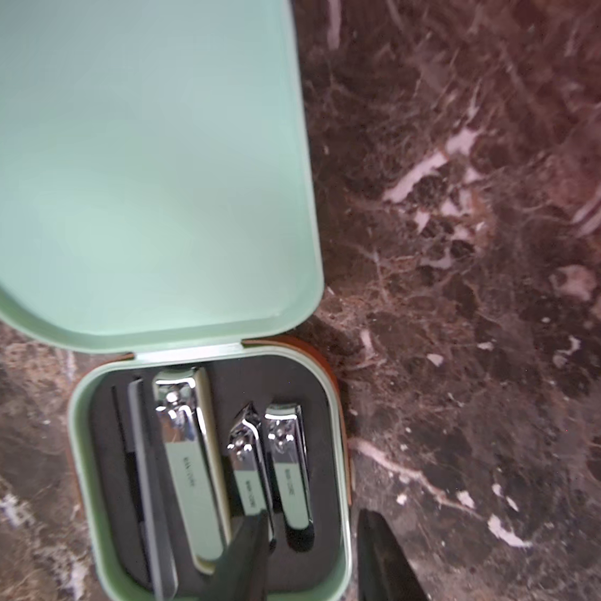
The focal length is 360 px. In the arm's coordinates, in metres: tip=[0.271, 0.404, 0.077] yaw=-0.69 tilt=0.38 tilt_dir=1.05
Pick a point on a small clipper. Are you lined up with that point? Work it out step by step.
Small clipper: at (287, 465)
Going straight down, the gripper lands at: (318, 453)
Gap right in the picture ≈ -0.012 m
Gap up in the picture ≈ -0.004 m
Picture right, in the arm's axes = (cos(yaw), sin(yaw)) = (cos(-0.69), sin(-0.69)) = (0.771, -0.637)
Picture up, in the arm's axes = (-sin(yaw), cos(yaw)) = (0.637, 0.771)
Move = gap right × picture right + gap up × picture up = -0.012 × (0.771, -0.637) + (-0.004) × (0.637, 0.771) = (-0.012, 0.005) m
Target = tip + move = (0.271, 0.404) + (-0.012, 0.005) = (0.259, 0.409) m
Distance to move = √((-0.012)² + 0.005²) = 0.013 m
Lined up (within 0.02 m)? 0.013 < 0.02, so yes
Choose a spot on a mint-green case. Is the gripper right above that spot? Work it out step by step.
Mint-green case: at (80, 443)
Going straight down, the gripper lands at: (318, 453)
Gap right in the picture ≈ -0.096 m
Gap up in the picture ≈ 0.002 m
Picture right, in the arm's axes = (cos(yaw), sin(yaw)) = (cos(-0.69), sin(-0.69)) = (0.771, -0.637)
Picture up, in the arm's axes = (-sin(yaw), cos(yaw)) = (0.637, 0.771)
Move = gap right × picture right + gap up × picture up = -0.096 × (0.771, -0.637) + 0.002 × (0.637, 0.771) = (-0.073, 0.063) m
Target = tip + move = (0.271, 0.404) + (-0.073, 0.063) = (0.198, 0.467) m
Distance to move = √((-0.073)² + 0.063²) = 0.096 m
Lined up (within 0.02 m)? 0.096 ≥ 0.02, so no
